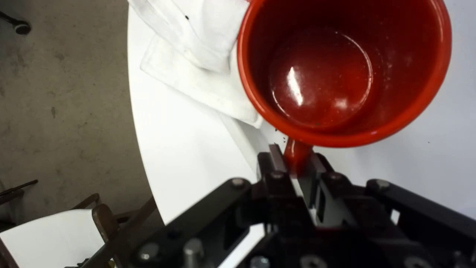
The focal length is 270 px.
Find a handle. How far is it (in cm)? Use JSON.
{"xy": [298, 151], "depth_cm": 15.3}
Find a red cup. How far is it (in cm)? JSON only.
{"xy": [344, 58], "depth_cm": 16.2}
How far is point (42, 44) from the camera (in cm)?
135.2
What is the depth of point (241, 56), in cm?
12.3
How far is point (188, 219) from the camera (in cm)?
9.7
